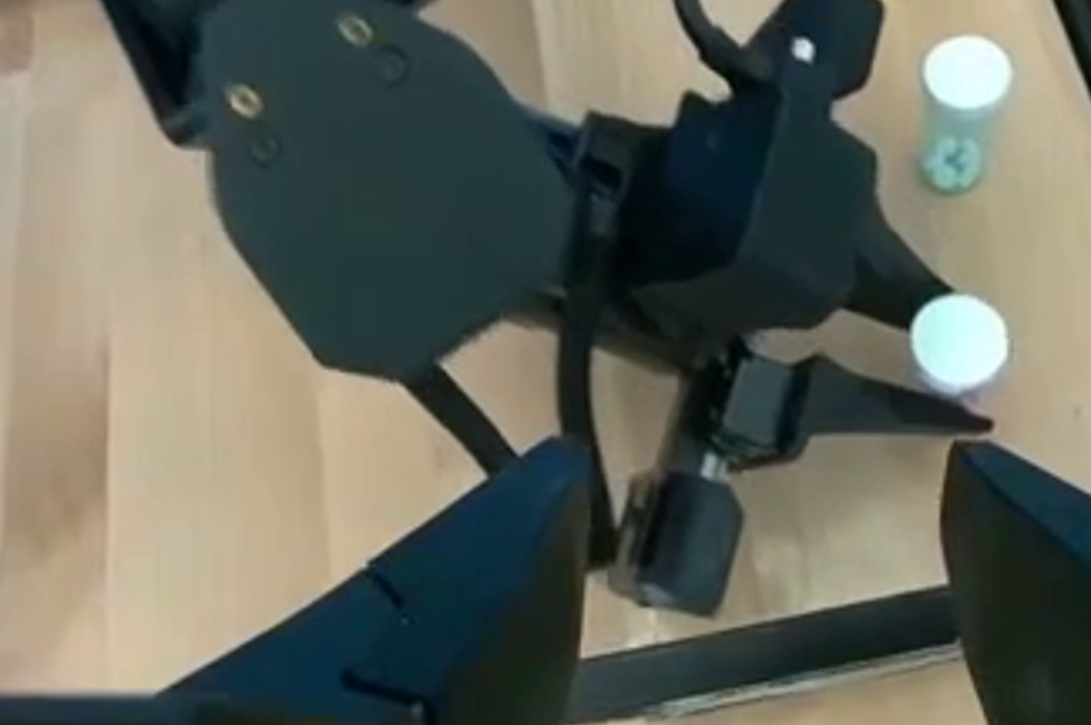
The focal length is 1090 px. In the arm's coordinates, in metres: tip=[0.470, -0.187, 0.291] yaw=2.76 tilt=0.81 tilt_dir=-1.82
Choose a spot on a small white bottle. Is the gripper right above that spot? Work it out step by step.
Small white bottle: at (965, 65)
Where the gripper would land: (807, 662)
Error right in the image ≈ 0.056 m
Error up in the image ≈ 0.184 m
Image right, in the arm's axes = (cos(yaw), sin(yaw)) = (cos(2.76), sin(2.76)) = (-0.928, 0.372)
Image up, in the arm's axes = (-sin(yaw), cos(yaw)) = (-0.372, -0.928)
Move = error right * image right + error up * image up = 0.056 * (-0.928, 0.372) + 0.184 * (-0.372, -0.928) = (-0.120, -0.150) m
New position = tip + move = (0.470, -0.187) + (-0.120, -0.150) = (0.350, -0.337) m
Length of the move = sqrt((-0.120)^2 + (-0.150)^2) = 0.192 m
Lined up (within 0.02 m)? 0.192 >= 0.02, so no
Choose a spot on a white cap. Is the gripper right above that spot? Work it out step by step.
White cap: at (955, 333)
Where the gripper would land: (807, 662)
Error right in the image ≈ 0.044 m
Error up in the image ≈ 0.097 m
Image right, in the arm's axes = (cos(yaw), sin(yaw)) = (cos(2.76), sin(2.76)) = (-0.928, 0.372)
Image up, in the arm's axes = (-sin(yaw), cos(yaw)) = (-0.372, -0.928)
Move = error right * image right + error up * image up = 0.044 * (-0.928, 0.372) + 0.097 * (-0.372, -0.928) = (-0.077, -0.074) m
New position = tip + move = (0.470, -0.187) + (-0.077, -0.074) = (0.393, -0.261) m
Length of the move = sqrt((-0.077)^2 + (-0.074)^2) = 0.107 m
Lined up (within 0.02 m)? 0.107 >= 0.02, so no
